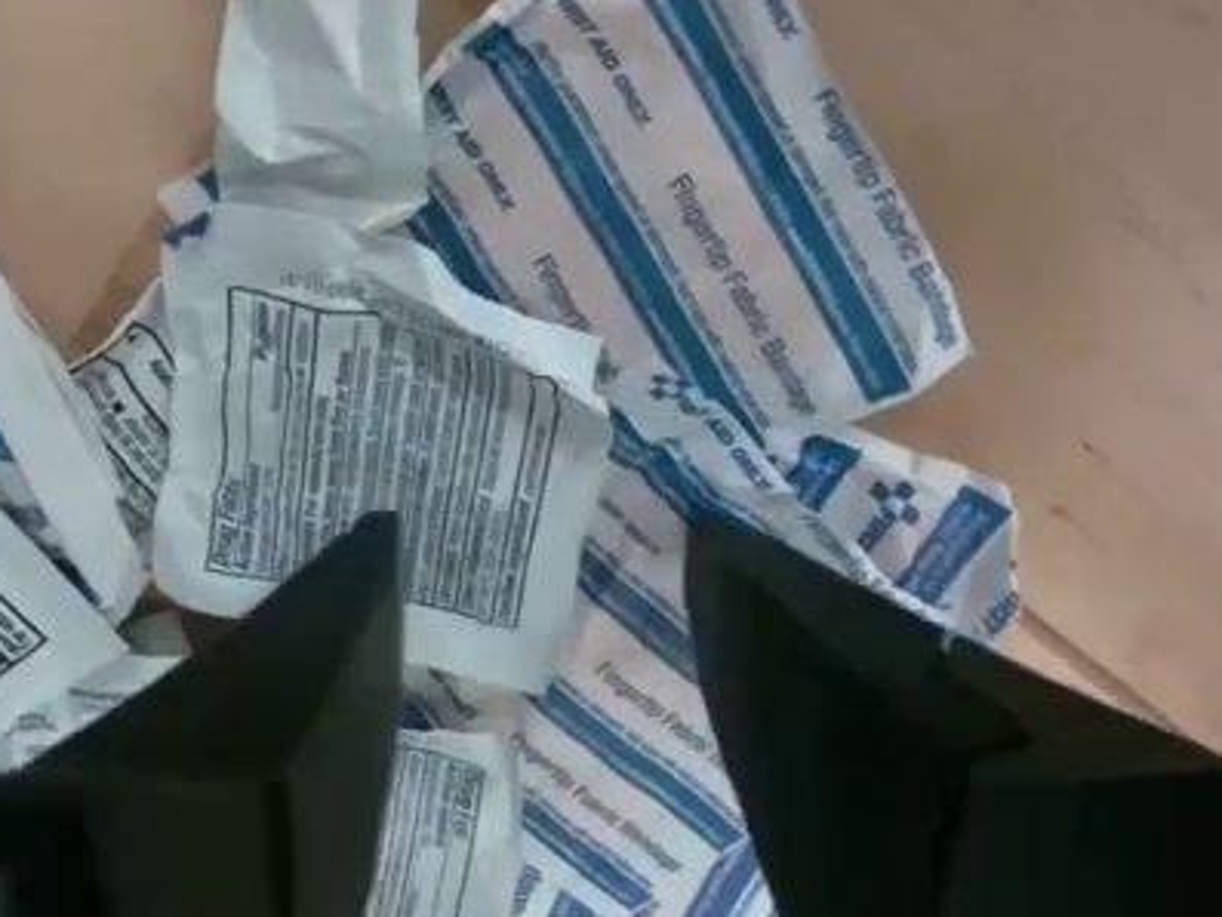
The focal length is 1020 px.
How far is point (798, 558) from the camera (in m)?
0.094
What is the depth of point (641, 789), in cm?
13.2
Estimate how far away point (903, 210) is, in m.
0.107
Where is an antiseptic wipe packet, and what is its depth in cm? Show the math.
Position in the image: (377, 395)
Endpoints: (175, 392), (596, 496)
Size in the image = √((596 − 175)² + (496 − 392)²) = 434 px
Real size ≈ 4.6 cm
Depth = focal length × real size / size in the image = 1020 × 4.6 / 434 = 10.8 cm
